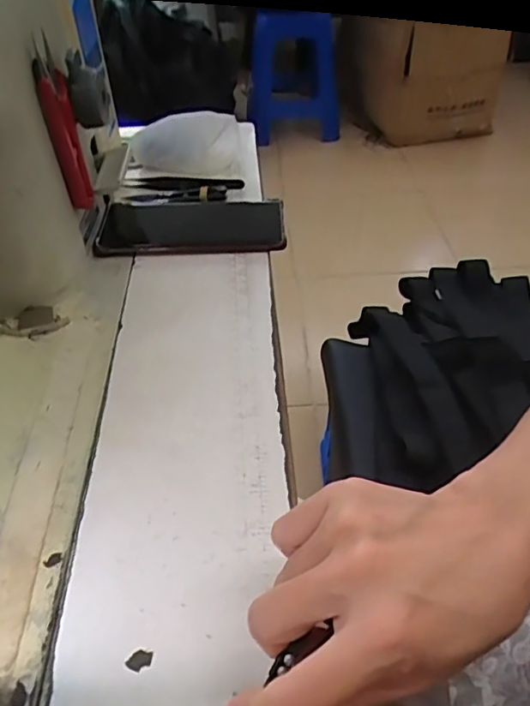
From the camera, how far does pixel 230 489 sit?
31.2 centimetres

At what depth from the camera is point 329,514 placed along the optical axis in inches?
8.56

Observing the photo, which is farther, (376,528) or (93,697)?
(93,697)

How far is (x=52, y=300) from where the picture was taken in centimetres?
42.0

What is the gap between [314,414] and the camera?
129.1 cm

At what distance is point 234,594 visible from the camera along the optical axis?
270 millimetres

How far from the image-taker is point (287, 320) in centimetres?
151.3

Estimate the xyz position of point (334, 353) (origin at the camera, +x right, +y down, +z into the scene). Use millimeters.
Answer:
(128, 1, 1009)

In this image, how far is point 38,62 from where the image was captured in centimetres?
35.1

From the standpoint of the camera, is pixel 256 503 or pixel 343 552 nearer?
pixel 343 552

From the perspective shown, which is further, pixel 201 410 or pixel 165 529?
pixel 201 410

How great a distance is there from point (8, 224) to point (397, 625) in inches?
13.18

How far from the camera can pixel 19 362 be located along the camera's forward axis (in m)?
0.38

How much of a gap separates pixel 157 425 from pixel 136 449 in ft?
0.07

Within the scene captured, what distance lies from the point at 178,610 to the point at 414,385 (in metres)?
0.68

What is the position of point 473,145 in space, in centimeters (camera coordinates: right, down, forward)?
(90.2, -89.9, 237.9)

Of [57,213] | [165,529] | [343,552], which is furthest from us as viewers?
[57,213]

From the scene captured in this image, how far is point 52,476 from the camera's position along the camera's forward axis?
1.040ft

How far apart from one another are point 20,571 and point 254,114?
7.096ft

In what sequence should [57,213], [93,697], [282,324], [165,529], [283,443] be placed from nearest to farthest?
1. [93,697]
2. [165,529]
3. [283,443]
4. [57,213]
5. [282,324]

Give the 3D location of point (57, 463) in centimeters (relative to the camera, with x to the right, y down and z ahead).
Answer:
(-12.2, 6.5, 32.4)

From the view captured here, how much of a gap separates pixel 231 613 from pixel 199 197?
0.38 metres
